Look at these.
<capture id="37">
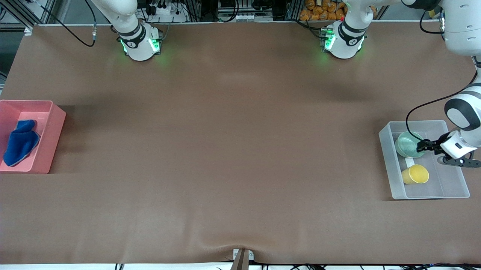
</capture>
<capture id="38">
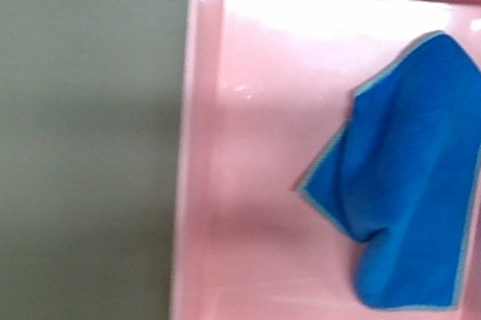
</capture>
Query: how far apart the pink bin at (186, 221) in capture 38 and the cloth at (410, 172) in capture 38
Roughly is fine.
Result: About 16 centimeters.
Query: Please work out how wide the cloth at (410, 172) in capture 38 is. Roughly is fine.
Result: Around 13 centimeters, I'd say.
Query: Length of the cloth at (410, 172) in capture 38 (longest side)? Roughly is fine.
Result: It comes to about 22 centimeters.
